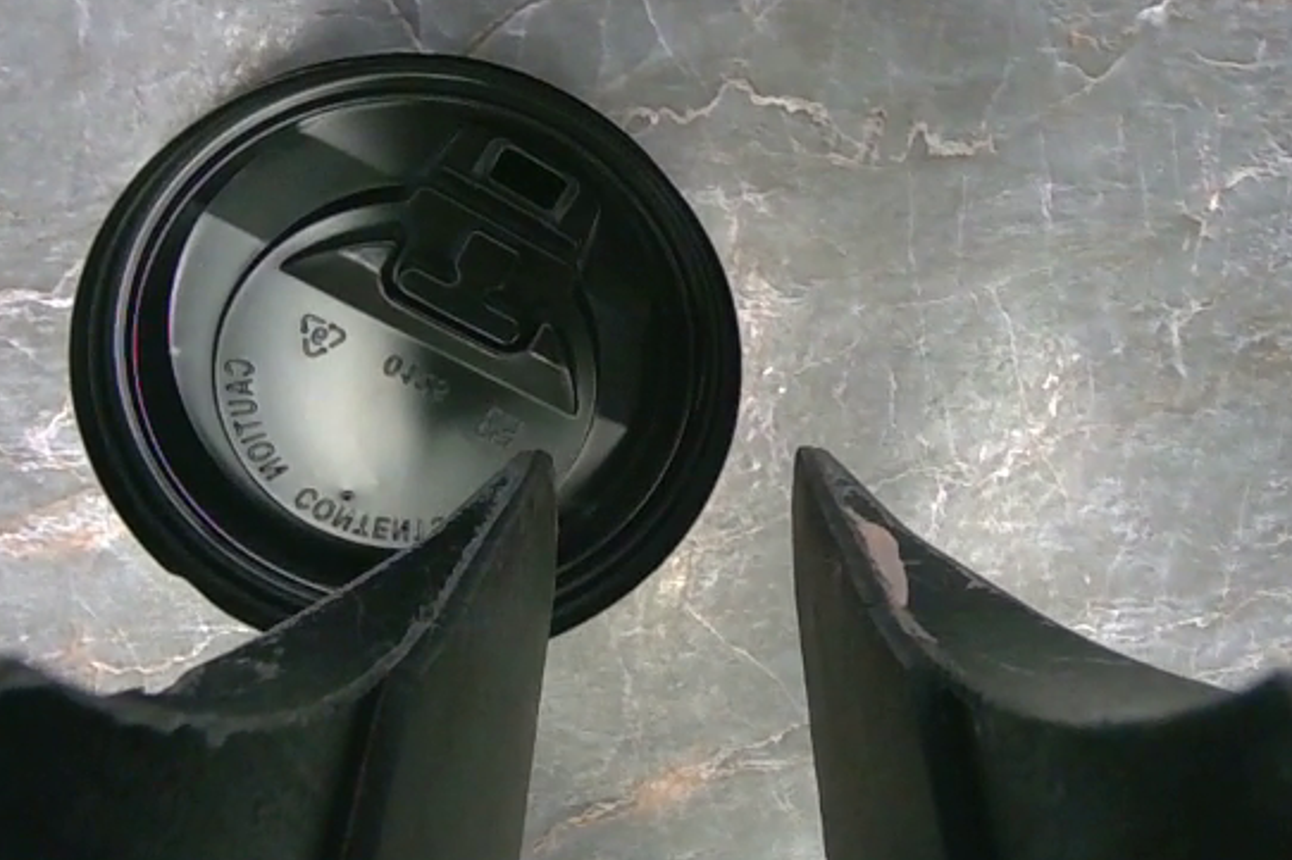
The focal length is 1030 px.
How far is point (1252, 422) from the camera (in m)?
0.216
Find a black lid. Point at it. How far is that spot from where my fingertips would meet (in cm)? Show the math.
Where the fingertips would meet: at (670, 475), depth ≈ 14.9 cm
Black lid: at (404, 294), depth ≈ 15.3 cm
Ahead = object depth - fingertip depth = 15.3 - 14.9 = 0.4 cm
Right of the fingertips ≈ -4.0 cm
Down from the fingertips ≈ -2.6 cm
Distance = √(ahead² + right² + down²) = √(0.4² + (-4.0)² + (-2.6)²) = 4.8 cm
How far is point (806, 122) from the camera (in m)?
0.171
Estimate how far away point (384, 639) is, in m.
0.082
